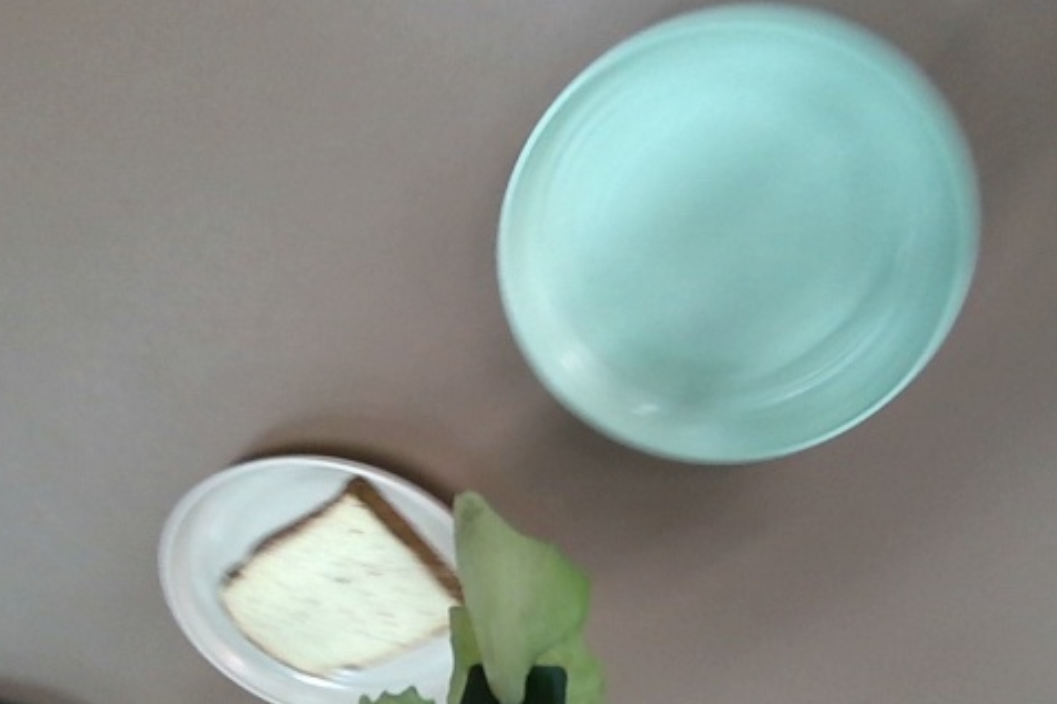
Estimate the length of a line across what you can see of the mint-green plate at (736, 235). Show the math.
Actual span ≈ 20.0 cm
Edge pixels: (638, 37), (836, 433)
Apparent span = √((836 − 638)² + (433 − 37)²) = 443 px
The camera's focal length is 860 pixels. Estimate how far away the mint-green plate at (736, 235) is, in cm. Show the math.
Distance from the camera = focal length × actual span / apparent span = 860 × 20.0 / 443 = 38.8 cm
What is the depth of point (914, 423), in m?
0.423
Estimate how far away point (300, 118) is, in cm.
37.7
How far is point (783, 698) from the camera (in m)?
0.522
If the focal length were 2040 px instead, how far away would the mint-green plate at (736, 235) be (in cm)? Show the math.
Distance from the camera = focal length × actual span / apparent span = 2040 × 20.0 / 443 = 92.1 cm
